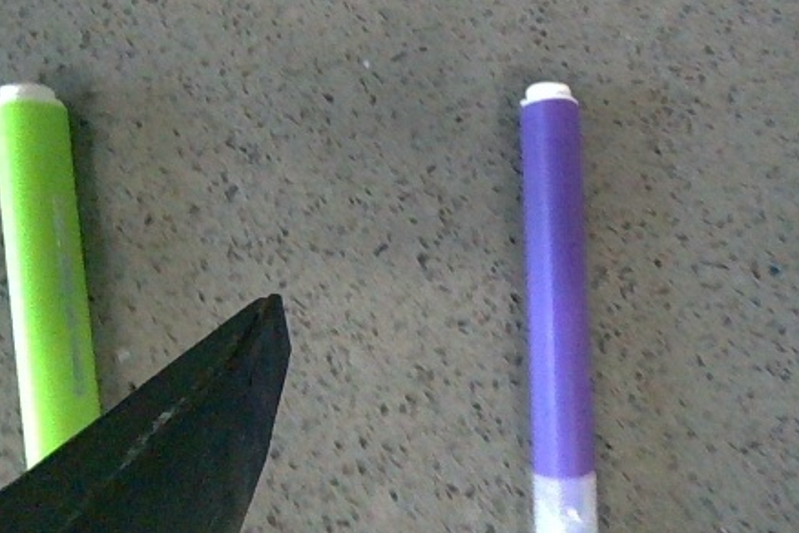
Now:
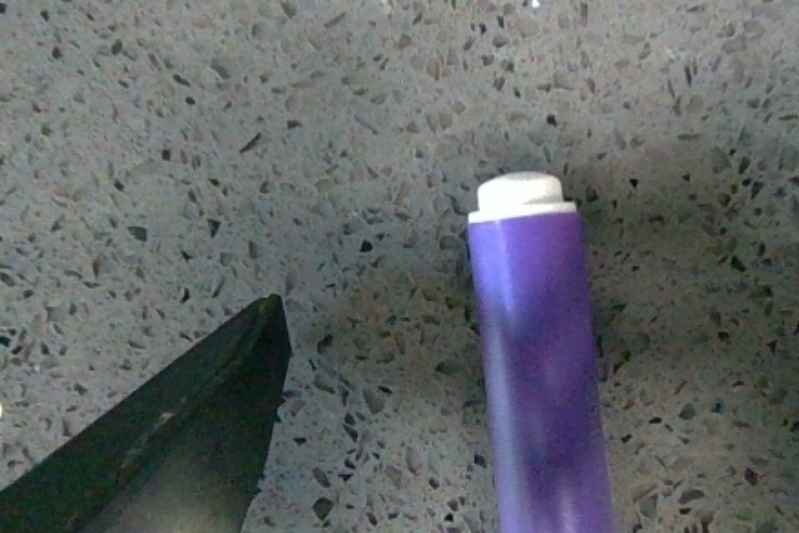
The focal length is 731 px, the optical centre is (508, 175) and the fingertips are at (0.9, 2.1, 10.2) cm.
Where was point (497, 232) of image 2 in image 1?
[538, 107]
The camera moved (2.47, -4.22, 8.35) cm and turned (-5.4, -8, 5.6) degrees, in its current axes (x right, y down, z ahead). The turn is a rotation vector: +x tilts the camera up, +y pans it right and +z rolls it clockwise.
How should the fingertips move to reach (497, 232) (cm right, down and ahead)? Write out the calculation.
In image 1: (538, 107)
Lens distortion: small
Without the rotation = (538, 107) rotated by (5.4, 8, -5.6) degrees = (632, 27)
Shift in y = 27 - 232 = -205 px
Pixels from centre = 27 - 175 = -148 px
Depth = (focal length · move down - pixels from centre · move ahead) / shift = (731 · (-4.22) - (-148) · 8.35) / (-205) = (-3084.82 - (-1235.8)) / (-205) = -1849.02 / (-205) = 9.0 cm
Right of the camera = (x - centre x) · depth / focal length = (497 - 508) · 9.0 / 731 = -0.1 cm
Down from the camera = (y - centre y) · depth / focal length = (232 - 175) · 9.0 / 731 = 0.7 cm
From the fingertips = (right, down, depth) - fingertips = (-0.1, 0.7, 9.0) - (0.9, 2.1, 10.2) = (-1.0, -1.4, -1.2) cm
Is that point where the fingertips would close? no
